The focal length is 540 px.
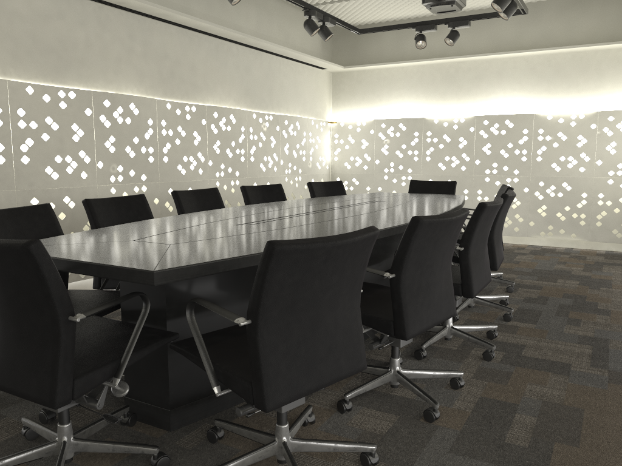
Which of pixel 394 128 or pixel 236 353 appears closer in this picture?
pixel 236 353

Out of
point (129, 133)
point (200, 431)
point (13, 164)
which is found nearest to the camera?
point (200, 431)

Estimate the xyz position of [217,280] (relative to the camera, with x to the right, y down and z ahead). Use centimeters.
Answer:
(-34, 17, 197)

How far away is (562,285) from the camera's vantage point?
4057 mm

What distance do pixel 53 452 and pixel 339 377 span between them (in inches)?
35.5

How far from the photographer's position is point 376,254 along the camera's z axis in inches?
114

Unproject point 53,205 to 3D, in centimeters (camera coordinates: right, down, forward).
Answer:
(-171, -18, 356)

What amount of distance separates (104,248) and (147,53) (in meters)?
2.86

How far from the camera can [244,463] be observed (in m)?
1.57

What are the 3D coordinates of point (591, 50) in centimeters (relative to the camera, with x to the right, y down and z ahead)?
(281, -183, 539)

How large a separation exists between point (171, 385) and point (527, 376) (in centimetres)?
152

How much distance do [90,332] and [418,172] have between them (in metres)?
5.07

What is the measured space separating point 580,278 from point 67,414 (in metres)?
3.93

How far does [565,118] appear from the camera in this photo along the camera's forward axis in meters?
5.49

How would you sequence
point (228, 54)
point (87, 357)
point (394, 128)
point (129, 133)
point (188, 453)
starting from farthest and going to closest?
1. point (394, 128)
2. point (228, 54)
3. point (129, 133)
4. point (188, 453)
5. point (87, 357)

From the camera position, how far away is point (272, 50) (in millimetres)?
5387

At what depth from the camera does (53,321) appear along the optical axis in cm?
138

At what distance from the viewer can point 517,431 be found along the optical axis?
189 cm

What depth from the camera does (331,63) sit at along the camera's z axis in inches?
246

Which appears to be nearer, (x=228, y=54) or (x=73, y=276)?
(x=73, y=276)

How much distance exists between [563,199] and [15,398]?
17.1 ft

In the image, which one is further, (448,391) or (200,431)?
(448,391)

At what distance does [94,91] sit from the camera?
3.71 m
